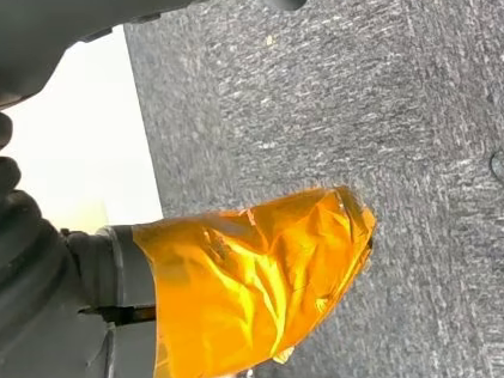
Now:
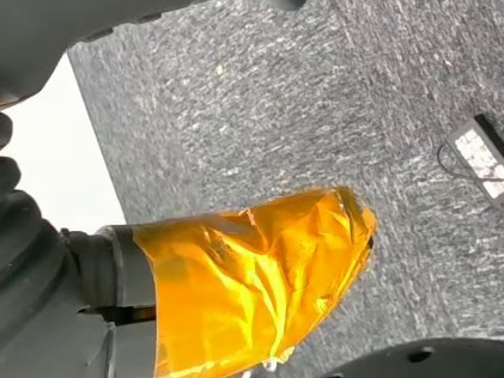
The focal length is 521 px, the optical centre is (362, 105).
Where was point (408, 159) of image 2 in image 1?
[456, 161]
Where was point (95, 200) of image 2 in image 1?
[129, 153]
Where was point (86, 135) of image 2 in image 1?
[127, 88]
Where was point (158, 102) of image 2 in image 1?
[202, 64]
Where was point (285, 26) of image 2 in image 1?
[344, 5]
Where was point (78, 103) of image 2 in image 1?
[124, 55]
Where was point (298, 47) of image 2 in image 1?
[355, 27]
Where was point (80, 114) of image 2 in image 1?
[124, 66]
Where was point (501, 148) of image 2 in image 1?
out of view
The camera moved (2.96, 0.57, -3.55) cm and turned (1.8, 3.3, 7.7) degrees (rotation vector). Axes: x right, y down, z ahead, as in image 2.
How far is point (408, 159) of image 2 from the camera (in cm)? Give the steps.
Same point in image 1: (456, 161)
Lens distortion: small
Without the rotation = (456, 161) rotated by (-1.8, -3.3, -7.7) degrees = (433, 166)
Parallax in x = 433 - 408 = 25 px
Pixels from centre = 433 - 362 = 71 px
Depth = (focal length * move right - pixels from centre * move ahead) / parallax = (521 * 2.96 - 71 * (-3.55)) / 25 = (1542.16 - (-252.05)) / 25 = 1794.21 / 25 = 71.8 cm
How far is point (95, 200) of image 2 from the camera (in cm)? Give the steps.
Same point in image 1: (129, 153)
Lens distortion: small
Without the rotation = (129, 153) rotated by (-1.8, -3.3, -7.7) degrees = (101, 205)
Parallax in x = 101 - 95 = 6 px, too small to triangulate
Depth: about 116.7 cm
